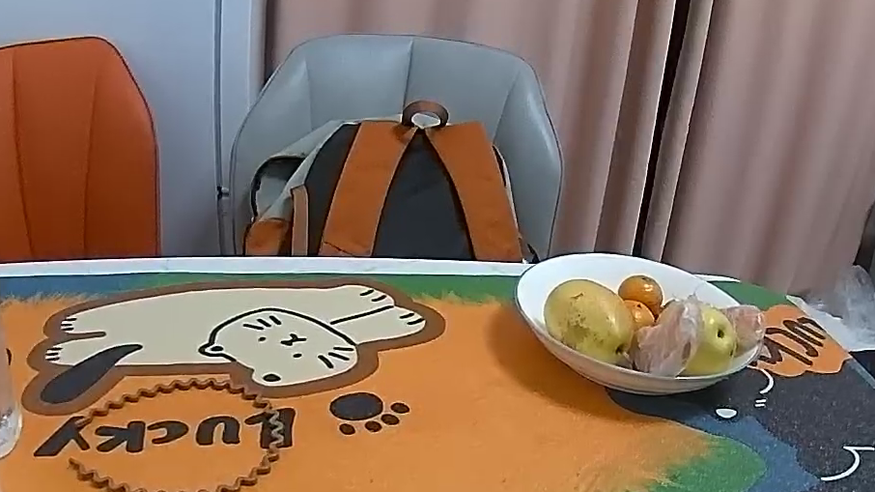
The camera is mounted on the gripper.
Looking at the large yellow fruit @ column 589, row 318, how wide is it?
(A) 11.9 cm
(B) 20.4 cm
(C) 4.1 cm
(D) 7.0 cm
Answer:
(D)
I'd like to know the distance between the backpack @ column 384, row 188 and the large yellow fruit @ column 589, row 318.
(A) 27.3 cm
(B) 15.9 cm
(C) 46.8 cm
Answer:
(C)
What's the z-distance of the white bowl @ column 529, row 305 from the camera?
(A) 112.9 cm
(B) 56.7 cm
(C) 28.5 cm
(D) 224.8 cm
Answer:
(B)
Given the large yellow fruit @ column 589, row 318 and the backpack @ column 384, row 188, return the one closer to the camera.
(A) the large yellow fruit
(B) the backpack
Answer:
(A)
